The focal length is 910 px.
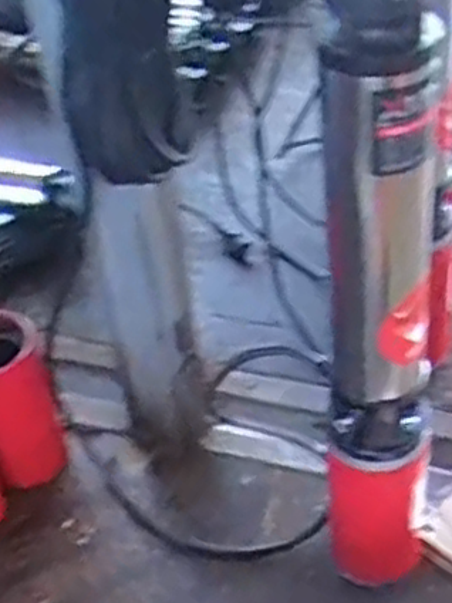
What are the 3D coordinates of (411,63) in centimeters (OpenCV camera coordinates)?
(9.2, -11.7, 45.5)

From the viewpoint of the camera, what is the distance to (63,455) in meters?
0.884

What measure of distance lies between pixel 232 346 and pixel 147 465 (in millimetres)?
191

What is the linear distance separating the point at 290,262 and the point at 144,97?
1.898 ft

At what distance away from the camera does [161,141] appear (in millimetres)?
583

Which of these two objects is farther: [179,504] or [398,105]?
[179,504]

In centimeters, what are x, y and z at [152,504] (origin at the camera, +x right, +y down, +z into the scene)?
(-6.6, 18.5, 83.4)

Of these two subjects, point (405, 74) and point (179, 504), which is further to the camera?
point (179, 504)

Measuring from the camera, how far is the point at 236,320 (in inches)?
40.66

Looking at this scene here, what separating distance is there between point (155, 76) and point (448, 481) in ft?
1.491

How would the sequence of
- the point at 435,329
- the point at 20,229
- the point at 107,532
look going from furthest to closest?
the point at 20,229, the point at 435,329, the point at 107,532

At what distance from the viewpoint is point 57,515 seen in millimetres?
847

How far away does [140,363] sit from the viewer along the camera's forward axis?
0.817m

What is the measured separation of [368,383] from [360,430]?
42mm

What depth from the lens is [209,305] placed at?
42.65 inches

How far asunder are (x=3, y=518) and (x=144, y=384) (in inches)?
7.18

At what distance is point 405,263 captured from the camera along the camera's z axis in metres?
0.531

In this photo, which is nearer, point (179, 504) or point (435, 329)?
point (179, 504)

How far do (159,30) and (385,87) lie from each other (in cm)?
15.5

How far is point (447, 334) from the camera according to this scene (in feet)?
3.067

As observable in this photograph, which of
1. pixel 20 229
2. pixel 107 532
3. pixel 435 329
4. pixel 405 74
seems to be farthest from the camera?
pixel 20 229

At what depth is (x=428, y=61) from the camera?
457mm

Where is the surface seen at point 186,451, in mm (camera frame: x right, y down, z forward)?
(-35, 139, 843)
